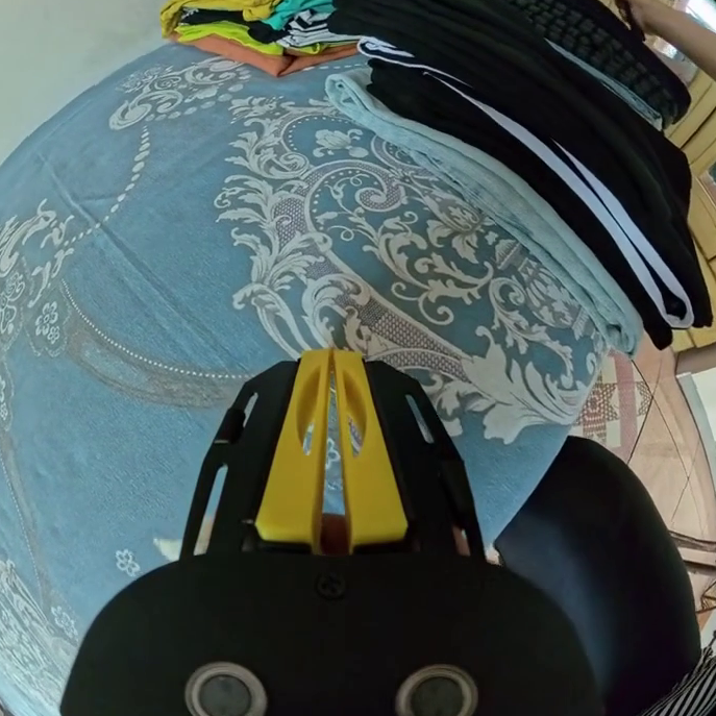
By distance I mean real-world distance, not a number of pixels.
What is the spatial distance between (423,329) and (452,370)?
4.2 cm

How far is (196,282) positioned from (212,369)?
86 millimetres

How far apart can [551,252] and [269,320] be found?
0.288 m

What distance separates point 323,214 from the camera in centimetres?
26.7

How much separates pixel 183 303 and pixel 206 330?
0.126ft

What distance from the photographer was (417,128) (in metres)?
0.264

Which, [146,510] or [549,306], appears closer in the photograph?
[146,510]

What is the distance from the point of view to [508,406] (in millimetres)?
238

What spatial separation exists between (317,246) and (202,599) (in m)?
0.264

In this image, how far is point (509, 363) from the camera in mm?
247

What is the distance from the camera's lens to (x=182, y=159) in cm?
27.7

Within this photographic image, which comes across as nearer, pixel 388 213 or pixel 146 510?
pixel 146 510

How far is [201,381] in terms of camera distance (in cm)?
21.9

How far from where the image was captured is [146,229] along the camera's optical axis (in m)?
0.250

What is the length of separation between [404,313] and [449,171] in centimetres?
18.0

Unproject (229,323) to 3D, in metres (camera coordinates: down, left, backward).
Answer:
(-0.030, 0.108, -0.233)

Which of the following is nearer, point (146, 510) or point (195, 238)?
point (146, 510)

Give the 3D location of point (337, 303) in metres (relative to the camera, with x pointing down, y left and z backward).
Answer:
(-0.046, 0.017, -0.245)

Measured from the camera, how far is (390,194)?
0.280m

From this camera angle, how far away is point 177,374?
8.61 inches

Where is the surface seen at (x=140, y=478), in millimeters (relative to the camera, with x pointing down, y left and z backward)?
(104, 185, -194)
